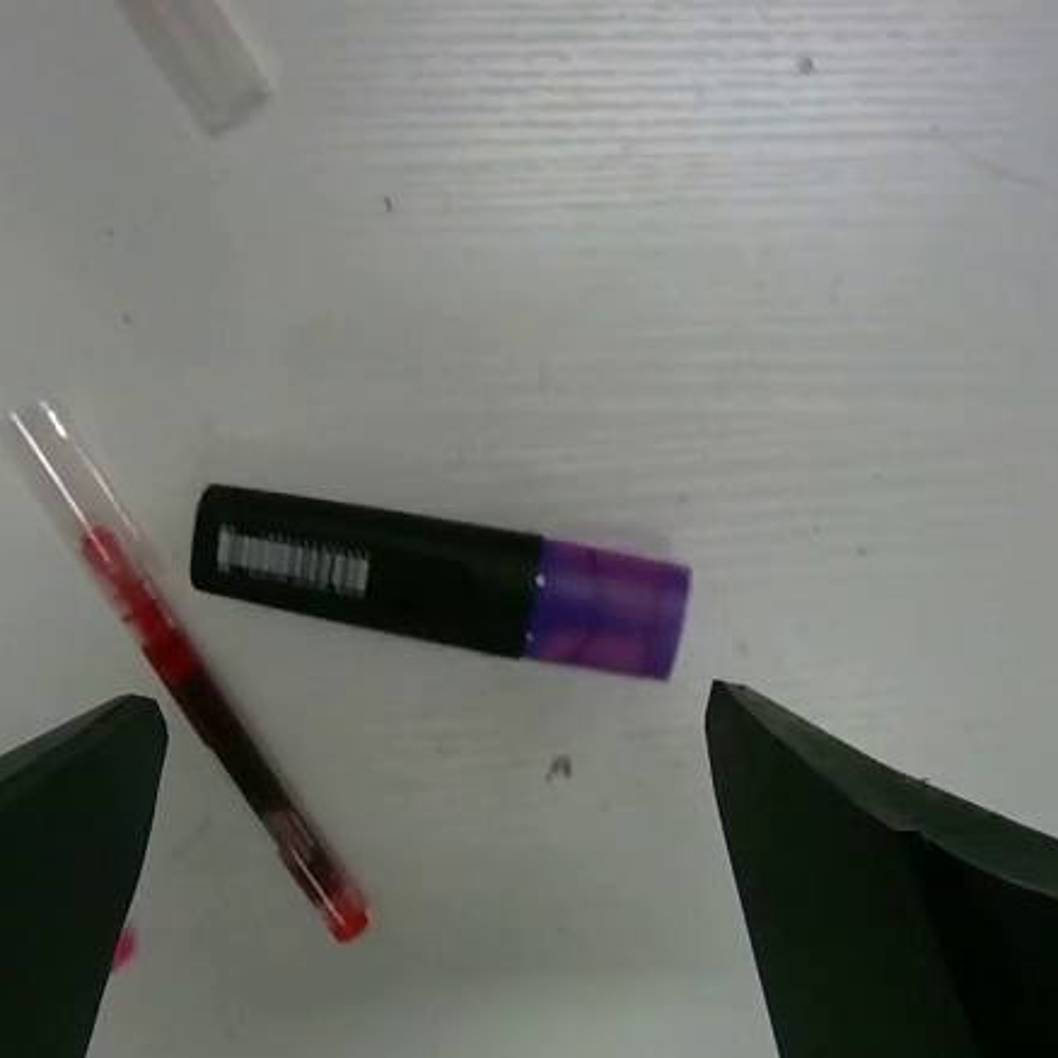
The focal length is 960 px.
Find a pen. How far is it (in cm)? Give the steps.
Location: (66, 481)
Opposite edges: (18, 408), (363, 927)
Size in the image = sqrt((363 - 18)^2 + (927 - 408)^2) = 623 px
Physical size ≈ 14.2 cm
Distance = focal length * physical size / size in the image = 960 * 14.2 / 623 = 21.9 cm
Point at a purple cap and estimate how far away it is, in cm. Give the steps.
Location: (609, 609)
Opposite edges: (538, 598), (683, 624)
Size in the image = sqrt((683 - 538)^2 + (624 - 598)^2) = 147 px
Physical size ≈ 3.1 cm
Distance = focal length * physical size / size in the image = 960 * 3.1 / 147 = 20.2 cm
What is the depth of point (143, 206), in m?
0.19
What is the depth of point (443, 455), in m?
0.20
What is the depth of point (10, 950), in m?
0.10
